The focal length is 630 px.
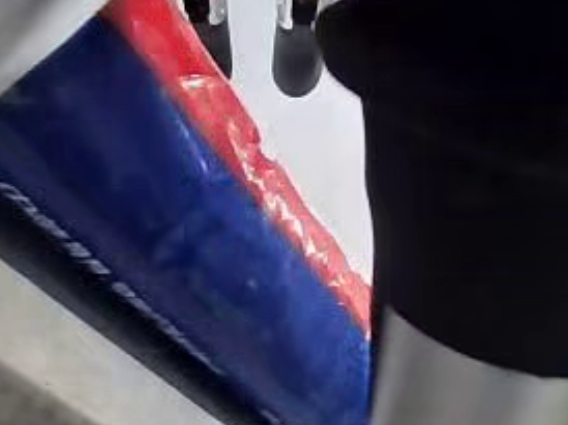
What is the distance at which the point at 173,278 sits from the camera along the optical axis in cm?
10.5

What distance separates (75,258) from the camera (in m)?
0.101

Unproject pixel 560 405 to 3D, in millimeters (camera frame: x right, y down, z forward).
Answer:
(29, 20, 65)

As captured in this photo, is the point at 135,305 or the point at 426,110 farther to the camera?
the point at 135,305

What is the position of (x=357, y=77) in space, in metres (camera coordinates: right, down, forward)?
(0.007, -0.013, 0.058)

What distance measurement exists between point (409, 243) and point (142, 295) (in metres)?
0.058

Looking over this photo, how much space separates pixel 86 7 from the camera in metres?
0.083

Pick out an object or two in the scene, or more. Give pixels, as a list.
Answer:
- tube [177,239]

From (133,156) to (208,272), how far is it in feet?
0.078

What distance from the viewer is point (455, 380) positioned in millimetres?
66

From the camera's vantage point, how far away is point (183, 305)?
0.356ft

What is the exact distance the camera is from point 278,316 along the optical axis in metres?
0.116

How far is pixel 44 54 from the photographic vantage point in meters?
0.082

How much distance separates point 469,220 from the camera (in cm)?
5.6

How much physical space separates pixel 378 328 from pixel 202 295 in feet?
0.139

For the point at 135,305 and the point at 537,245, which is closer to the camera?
the point at 537,245
